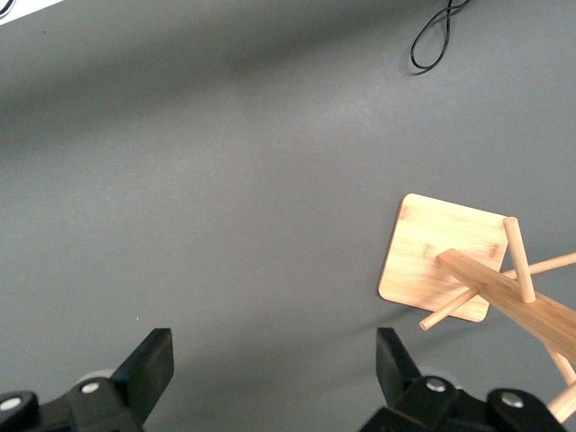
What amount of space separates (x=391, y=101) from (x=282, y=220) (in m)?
0.23

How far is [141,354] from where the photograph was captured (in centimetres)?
12.7

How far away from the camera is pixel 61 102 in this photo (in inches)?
21.19

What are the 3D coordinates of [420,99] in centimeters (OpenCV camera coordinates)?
(18.7, -16.9, 49.7)

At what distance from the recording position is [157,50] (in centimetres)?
52.0

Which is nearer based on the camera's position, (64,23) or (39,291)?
(64,23)

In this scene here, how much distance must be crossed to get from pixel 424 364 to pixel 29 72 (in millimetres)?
761

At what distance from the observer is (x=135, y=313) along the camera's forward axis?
1.833 ft

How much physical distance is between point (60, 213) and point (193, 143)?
24.6 cm

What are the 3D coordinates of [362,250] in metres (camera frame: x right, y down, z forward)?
(0.107, 0.050, 0.521)

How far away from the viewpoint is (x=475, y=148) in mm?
497

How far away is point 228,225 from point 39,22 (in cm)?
42.5

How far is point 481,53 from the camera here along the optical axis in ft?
1.59

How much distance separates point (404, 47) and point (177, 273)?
0.48 m

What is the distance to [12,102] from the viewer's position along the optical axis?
1.786 ft

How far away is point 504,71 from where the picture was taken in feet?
1.59

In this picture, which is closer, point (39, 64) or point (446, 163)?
point (446, 163)

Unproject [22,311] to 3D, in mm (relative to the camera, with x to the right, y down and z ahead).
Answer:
(-445, 157, 574)

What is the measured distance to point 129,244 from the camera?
1.803 ft

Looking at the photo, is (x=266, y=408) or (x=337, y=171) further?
(x=266, y=408)

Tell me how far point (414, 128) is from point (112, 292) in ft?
1.74
